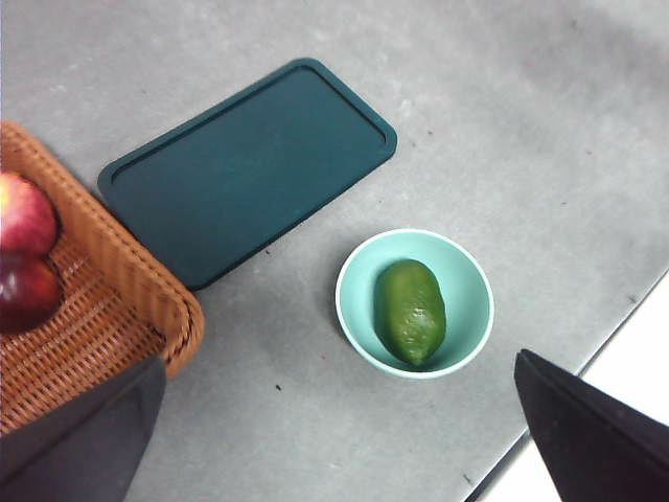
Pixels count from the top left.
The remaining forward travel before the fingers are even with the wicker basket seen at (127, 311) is 246 millimetres.
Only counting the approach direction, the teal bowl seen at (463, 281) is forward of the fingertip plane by 249 millimetres.
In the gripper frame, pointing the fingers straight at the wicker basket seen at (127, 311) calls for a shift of 179 millimetres to the left and 113 millimetres down.
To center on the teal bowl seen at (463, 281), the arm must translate right.
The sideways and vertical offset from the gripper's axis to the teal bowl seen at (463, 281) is 98 millimetres to the right and 87 millimetres down.
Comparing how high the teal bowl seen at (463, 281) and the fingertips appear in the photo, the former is higher.
